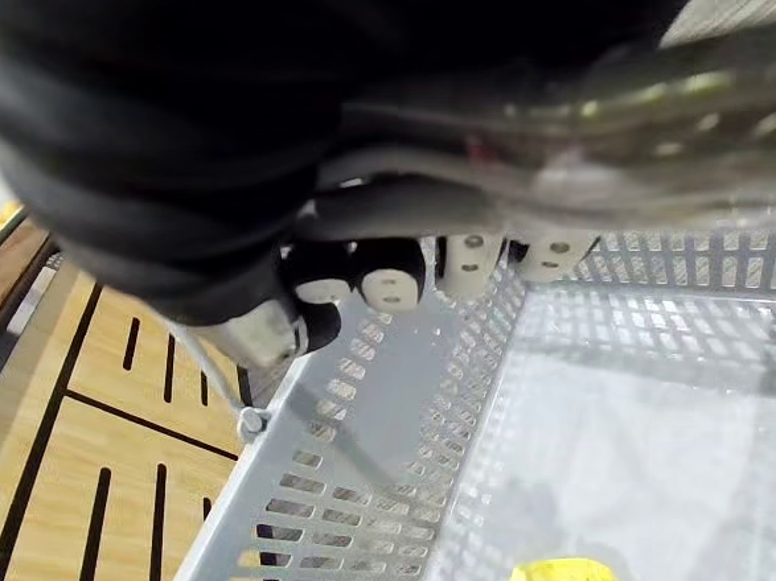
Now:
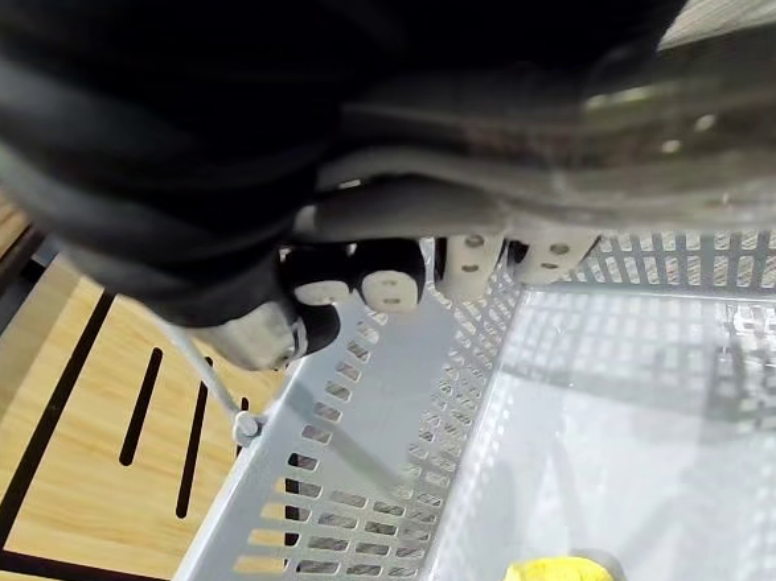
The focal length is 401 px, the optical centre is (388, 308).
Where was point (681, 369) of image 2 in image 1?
[630, 399]
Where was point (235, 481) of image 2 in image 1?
moved
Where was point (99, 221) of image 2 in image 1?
on the gripper
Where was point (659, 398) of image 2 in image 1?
[617, 432]
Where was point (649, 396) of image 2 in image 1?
[609, 433]
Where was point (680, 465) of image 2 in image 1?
[653, 499]
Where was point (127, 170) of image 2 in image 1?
on the gripper
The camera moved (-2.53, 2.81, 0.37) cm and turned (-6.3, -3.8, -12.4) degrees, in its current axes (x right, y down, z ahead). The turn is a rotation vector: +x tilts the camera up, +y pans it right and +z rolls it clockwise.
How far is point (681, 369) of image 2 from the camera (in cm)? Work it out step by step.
Same point in image 1: (630, 399)
Lens distortion: small
Corrected for the turn = (630, 399) rotated by (6.3, 3.8, 12.4) degrees = (639, 410)
Disparity in x = 639 - 681 = -42 px
Pixels from centre = 639 - 388 = 251 px
Depth = (focal length × move right - pixels from centre × move ahead) / disparity = (401 × (-2.53) - 251 × 0.37) / (-42) = (-1014.53 - 92.87) / (-42) = -1107.4 / (-42) = 26.4 cm
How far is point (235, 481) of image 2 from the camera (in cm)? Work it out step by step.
Same point in image 1: it moved, so can't triangulate
Depth ≈ 15.9 cm
